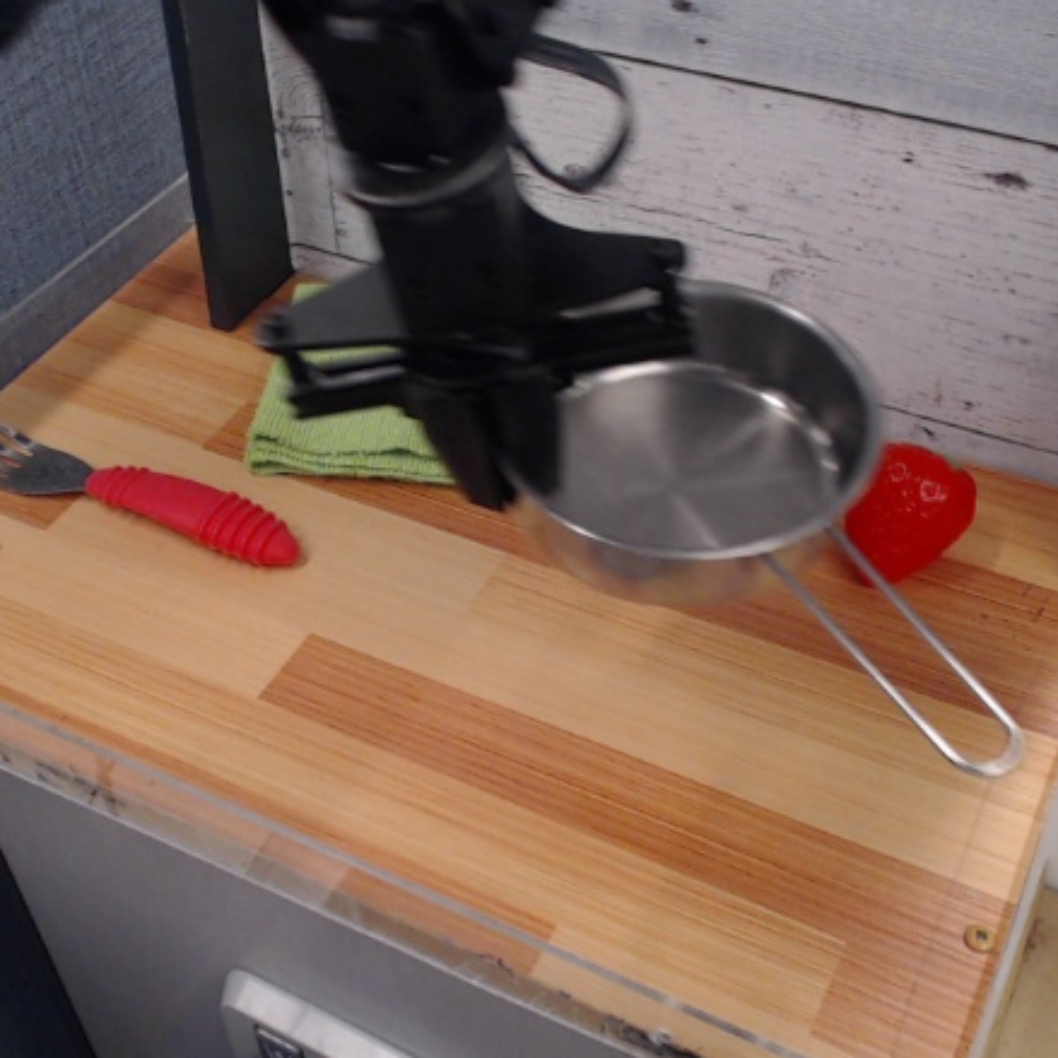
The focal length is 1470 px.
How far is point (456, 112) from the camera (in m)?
0.295
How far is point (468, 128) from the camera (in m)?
0.302
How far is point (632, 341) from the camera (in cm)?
35.4
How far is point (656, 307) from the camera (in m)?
0.350
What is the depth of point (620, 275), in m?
0.338
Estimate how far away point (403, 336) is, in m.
0.343
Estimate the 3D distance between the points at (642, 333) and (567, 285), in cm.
2.4
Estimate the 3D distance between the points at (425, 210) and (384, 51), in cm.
3.9
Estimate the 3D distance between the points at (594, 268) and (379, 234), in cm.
5.3
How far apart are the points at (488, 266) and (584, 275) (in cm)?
2.6
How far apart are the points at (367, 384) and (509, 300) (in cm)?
4.7
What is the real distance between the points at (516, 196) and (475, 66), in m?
0.061
